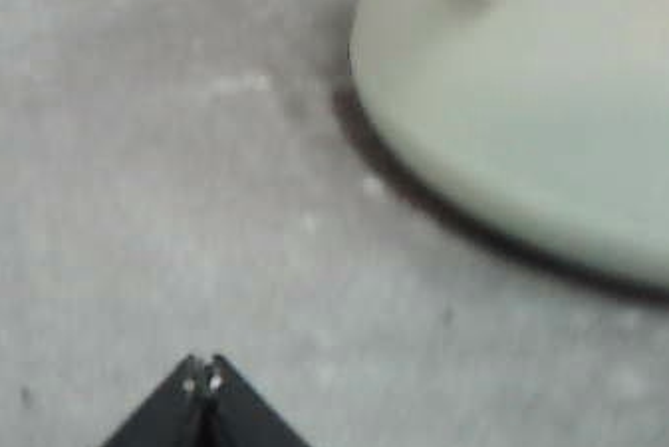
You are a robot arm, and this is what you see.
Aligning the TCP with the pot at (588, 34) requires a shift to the right.
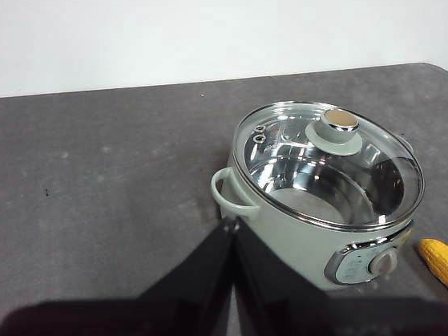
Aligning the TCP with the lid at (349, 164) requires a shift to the right.
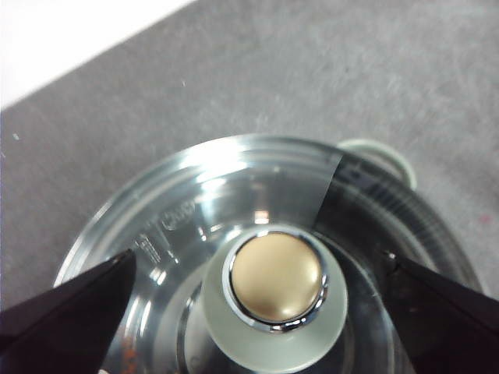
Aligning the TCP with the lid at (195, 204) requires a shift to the left.
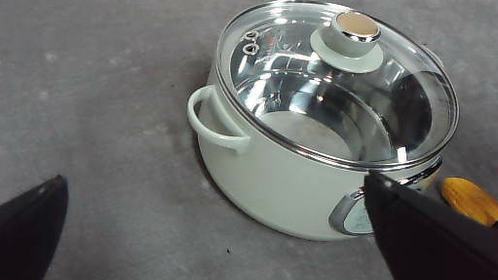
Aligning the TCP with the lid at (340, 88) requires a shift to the right.
